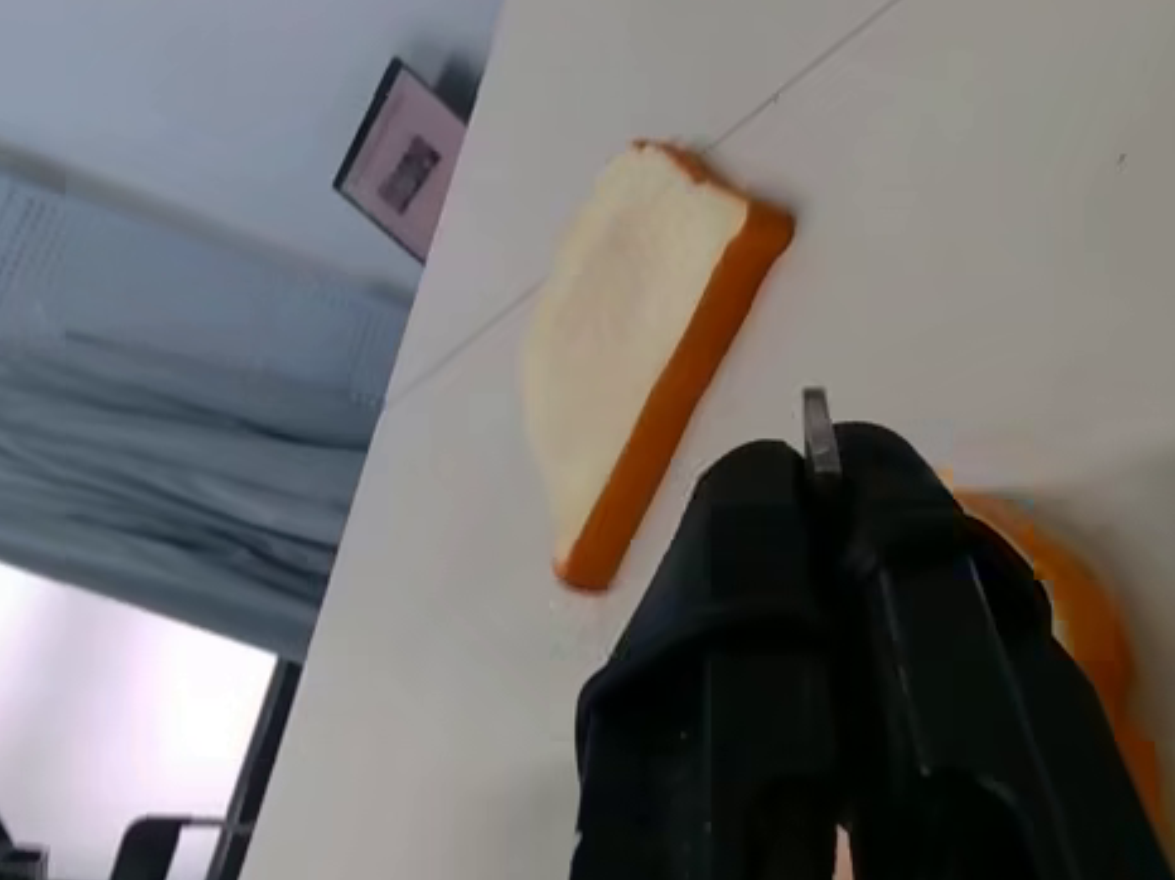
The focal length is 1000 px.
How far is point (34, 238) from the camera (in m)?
1.271
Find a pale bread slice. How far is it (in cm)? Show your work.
Location: (664, 263)
Edge pixels: (547, 487), (711, 174)
Span in pixels = √((711 - 547)² + (487 - 174)²) = 353 px
True span ≈ 9.9 cm
Depth = focal length × true span / span in pixels = 1000 × 9.9 / 353 = 28.0 cm
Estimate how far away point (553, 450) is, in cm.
29.1
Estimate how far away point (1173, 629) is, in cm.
11.4
